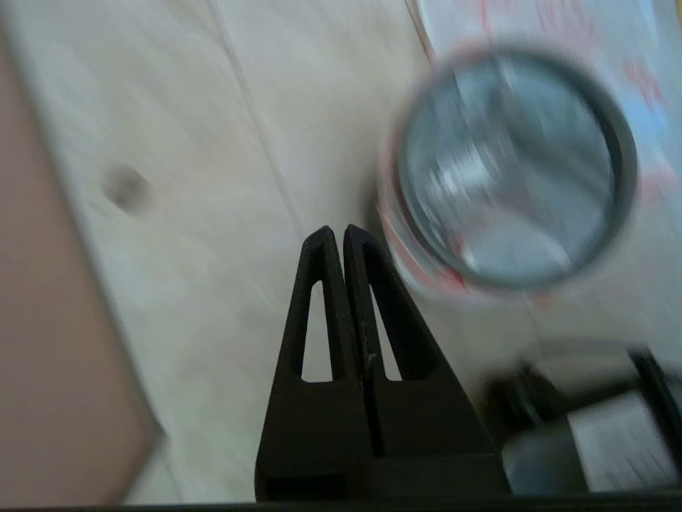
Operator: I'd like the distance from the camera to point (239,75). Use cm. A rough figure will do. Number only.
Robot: 69
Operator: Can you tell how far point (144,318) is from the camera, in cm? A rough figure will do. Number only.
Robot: 63
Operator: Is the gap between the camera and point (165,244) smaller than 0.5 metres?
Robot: No.
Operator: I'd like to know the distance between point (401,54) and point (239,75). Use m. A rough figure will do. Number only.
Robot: 0.25
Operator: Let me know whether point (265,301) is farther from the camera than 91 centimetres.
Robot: No.
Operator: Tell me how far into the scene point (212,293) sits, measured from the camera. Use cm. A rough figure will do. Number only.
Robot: 65
